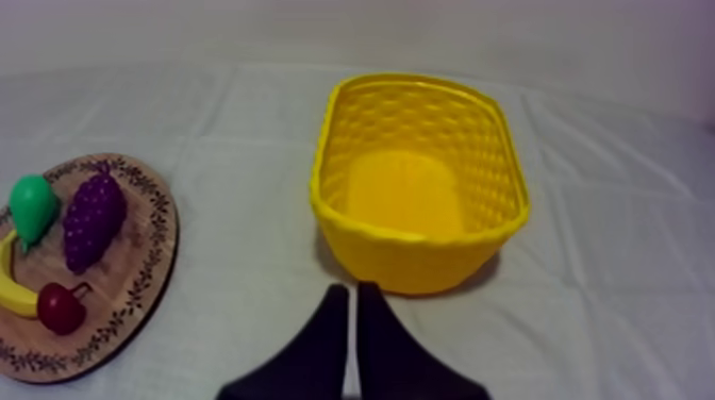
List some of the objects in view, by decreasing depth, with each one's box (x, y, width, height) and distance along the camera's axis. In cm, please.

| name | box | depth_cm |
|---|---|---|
| yellow basket | [310, 74, 220, 221] | 47.0 |
| green toy pear | [10, 174, 50, 78] | 36.1 |
| purple toy grapes | [63, 164, 64, 110] | 36.0 |
| round wooden plate | [0, 154, 178, 229] | 35.6 |
| red toy cherry | [37, 283, 55, 52] | 29.8 |

